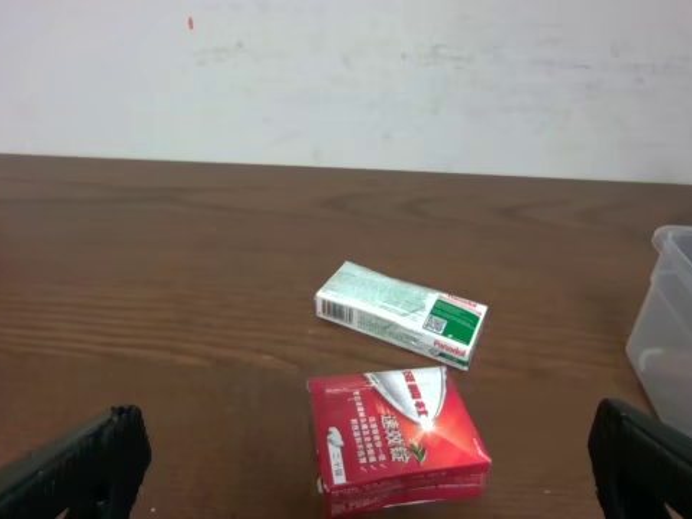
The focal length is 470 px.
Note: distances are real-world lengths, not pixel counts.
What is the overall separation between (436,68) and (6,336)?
1.583 ft

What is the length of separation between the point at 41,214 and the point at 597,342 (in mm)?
546

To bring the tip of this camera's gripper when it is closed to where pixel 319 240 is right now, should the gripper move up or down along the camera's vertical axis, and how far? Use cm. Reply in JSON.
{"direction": "up", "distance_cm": 5.3}

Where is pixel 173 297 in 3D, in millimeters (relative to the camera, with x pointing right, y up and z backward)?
(-141, -31, -387)

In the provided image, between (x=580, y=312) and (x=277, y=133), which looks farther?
(x=277, y=133)

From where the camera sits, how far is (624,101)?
53.9cm

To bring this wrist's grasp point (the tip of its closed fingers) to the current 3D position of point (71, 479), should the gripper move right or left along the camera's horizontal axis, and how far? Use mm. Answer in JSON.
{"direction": "left", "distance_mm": 45}

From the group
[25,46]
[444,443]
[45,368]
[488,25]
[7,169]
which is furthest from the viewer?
[7,169]

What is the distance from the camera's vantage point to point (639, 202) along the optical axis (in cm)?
55.3

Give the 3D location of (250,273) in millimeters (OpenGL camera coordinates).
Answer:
(-84, -12, -417)

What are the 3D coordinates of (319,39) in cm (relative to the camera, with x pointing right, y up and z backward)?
(-2.9, 24.4, -51.9)

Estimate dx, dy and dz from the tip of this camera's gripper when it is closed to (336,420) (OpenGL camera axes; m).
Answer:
(-0.006, -0.051, -0.151)

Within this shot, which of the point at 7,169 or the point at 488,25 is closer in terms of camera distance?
the point at 488,25

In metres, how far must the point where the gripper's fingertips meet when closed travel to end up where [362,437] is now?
0.154

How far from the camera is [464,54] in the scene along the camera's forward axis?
0.519m

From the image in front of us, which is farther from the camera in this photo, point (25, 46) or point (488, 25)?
point (25, 46)

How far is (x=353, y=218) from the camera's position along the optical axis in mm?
504

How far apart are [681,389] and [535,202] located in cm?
31.3

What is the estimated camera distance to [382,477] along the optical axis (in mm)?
221

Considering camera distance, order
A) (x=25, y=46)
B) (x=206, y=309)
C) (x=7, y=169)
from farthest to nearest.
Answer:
(x=7, y=169) > (x=25, y=46) > (x=206, y=309)

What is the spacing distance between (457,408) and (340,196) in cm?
33.7

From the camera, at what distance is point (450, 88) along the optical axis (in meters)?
0.542

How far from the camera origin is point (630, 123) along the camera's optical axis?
55.3 centimetres

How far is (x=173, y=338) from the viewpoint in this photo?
0.347 metres

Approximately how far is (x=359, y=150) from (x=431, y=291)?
295 millimetres

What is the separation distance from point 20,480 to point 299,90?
539mm

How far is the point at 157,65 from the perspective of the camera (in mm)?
546
